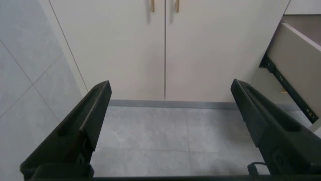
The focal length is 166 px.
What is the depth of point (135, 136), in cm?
87.6
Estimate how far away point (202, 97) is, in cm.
89.3
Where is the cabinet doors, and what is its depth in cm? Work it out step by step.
Position in the image: (201, 50)
Edge pixels: (165, 51), (265, 51)
Apparent span = 265 - 165 = 100 px
Physical span: about 42.0 cm
Distance = focal length * physical span / apparent span = 166 * 42.0 / 100 = 69.7 cm
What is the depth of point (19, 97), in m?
0.52
